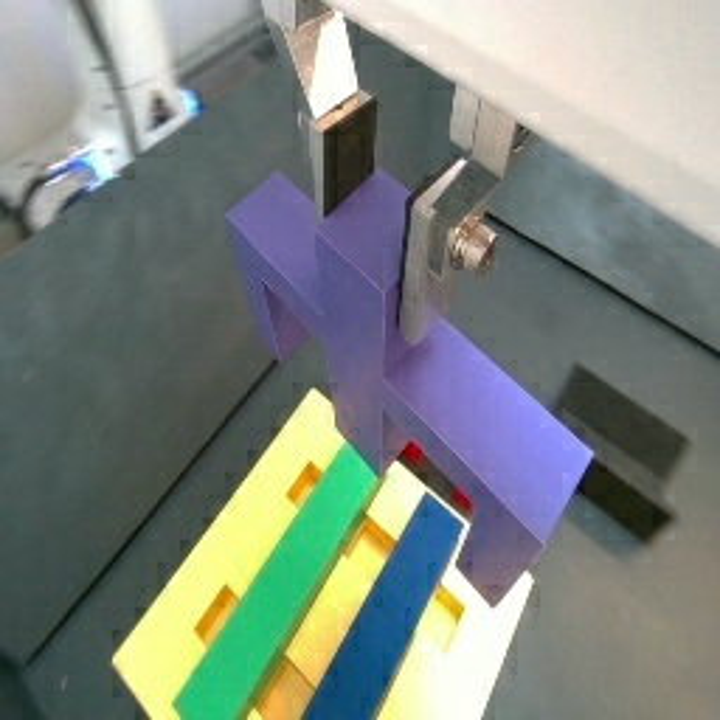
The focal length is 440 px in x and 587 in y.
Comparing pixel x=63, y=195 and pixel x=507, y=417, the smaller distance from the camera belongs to pixel x=507, y=417.
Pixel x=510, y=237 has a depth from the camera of 61cm.
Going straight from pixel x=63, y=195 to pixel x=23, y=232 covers 8cm.
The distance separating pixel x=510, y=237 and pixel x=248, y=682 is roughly 52cm.
